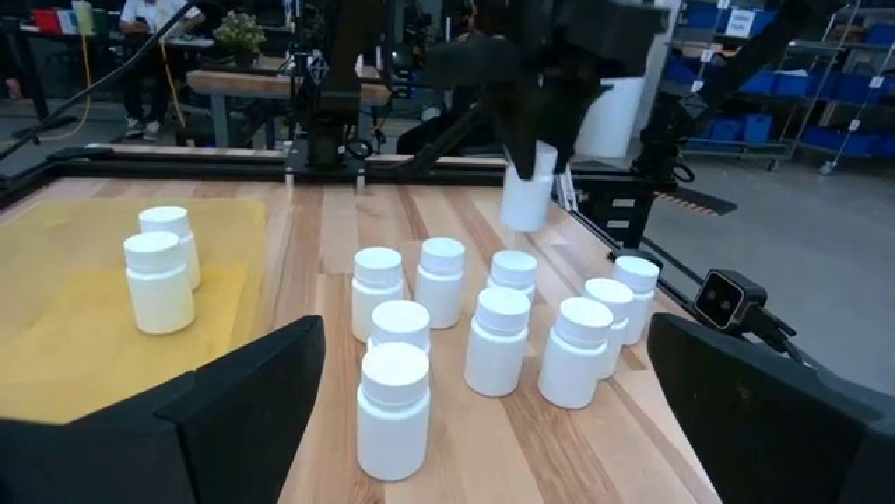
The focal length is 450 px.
If the gripper's fingertips are the origin and the axes are the camera's (x right, y up, z forward), what are the bottle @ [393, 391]'s coordinates in cm?
(-3.9, -4.8, 11.7)

